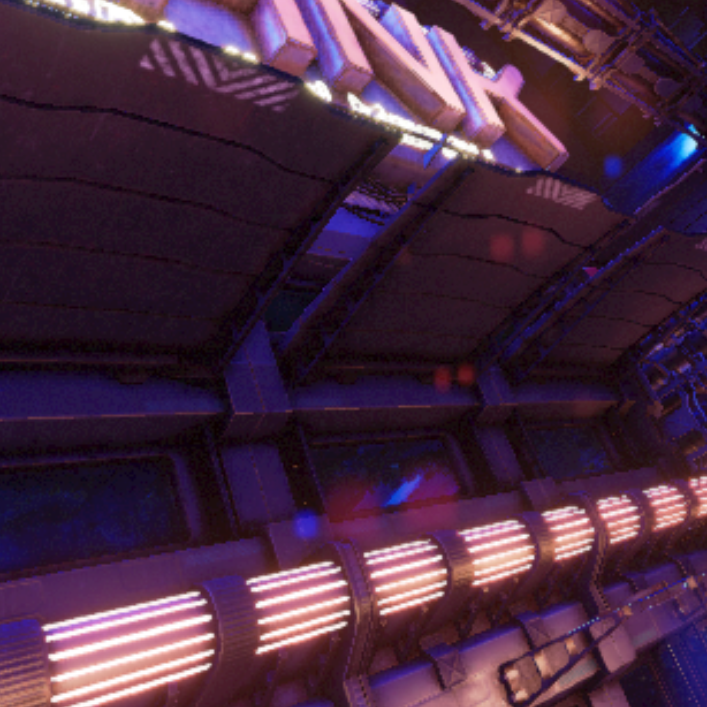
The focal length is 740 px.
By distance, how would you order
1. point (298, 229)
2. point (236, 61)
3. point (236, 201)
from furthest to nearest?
1. point (298, 229)
2. point (236, 201)
3. point (236, 61)

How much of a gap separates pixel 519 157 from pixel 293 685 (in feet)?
44.5

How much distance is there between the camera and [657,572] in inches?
524

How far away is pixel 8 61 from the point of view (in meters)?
5.75

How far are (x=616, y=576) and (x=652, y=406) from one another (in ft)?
16.5

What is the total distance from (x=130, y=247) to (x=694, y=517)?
37.8 ft

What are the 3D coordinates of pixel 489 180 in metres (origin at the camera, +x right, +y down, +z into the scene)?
(1.69, -2.11, 8.73)

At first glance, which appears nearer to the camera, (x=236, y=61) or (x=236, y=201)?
(x=236, y=61)

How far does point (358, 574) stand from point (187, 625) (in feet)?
6.67

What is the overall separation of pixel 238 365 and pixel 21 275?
10.3 ft

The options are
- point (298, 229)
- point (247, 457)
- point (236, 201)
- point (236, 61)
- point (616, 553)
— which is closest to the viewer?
point (236, 61)

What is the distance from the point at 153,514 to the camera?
9453mm

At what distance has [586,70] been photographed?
24001 mm

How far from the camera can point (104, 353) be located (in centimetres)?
910

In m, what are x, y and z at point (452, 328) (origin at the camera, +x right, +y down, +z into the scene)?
(1.70, -0.43, 12.02)

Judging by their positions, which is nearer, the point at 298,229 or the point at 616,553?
the point at 298,229

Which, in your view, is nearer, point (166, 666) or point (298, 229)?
point (166, 666)

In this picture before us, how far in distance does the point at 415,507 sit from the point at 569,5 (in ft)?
60.2

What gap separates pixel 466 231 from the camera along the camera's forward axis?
9.66 meters

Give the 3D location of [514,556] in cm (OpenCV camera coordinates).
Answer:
(231, 283, 1022)

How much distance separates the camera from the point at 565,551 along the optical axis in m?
11.1

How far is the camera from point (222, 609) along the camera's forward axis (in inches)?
292

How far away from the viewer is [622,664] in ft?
36.8
